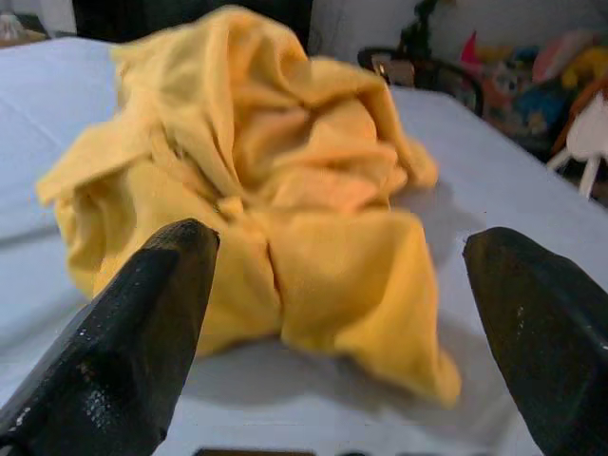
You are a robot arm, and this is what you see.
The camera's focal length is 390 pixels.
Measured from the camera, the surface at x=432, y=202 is 31.3 centimetres away.
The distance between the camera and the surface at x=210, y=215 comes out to 13.9 centimetres.
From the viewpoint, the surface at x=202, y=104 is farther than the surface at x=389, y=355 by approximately 3.5 centimetres.
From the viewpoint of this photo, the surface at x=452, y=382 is 14.8 centimetres away.
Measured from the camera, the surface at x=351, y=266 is 14.4 centimetres away.
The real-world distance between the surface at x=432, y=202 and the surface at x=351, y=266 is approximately 19.2 centimetres.
